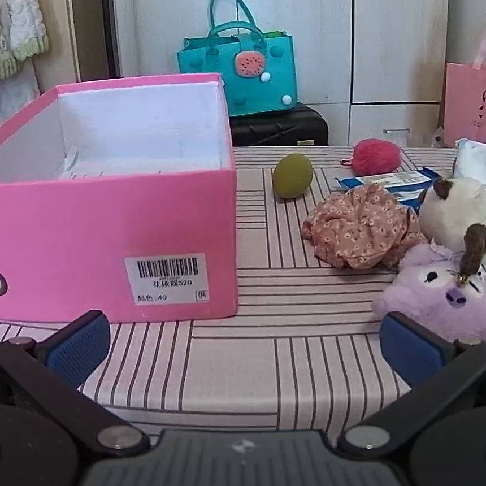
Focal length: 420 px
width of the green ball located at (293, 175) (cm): 5.1
